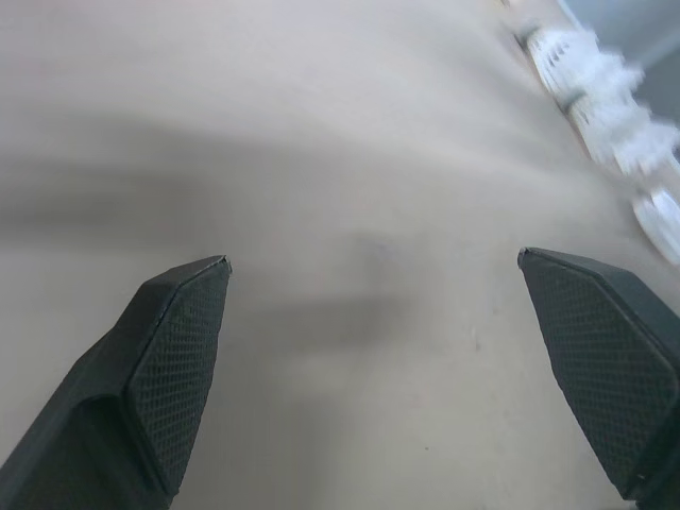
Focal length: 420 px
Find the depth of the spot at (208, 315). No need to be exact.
The distance from the camera to the spot at (208, 315) is 3 inches.

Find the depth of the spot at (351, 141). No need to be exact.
The distance from the camera to the spot at (351, 141) is 8 inches.

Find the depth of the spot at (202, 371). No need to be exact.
The distance from the camera to the spot at (202, 371) is 3 inches.

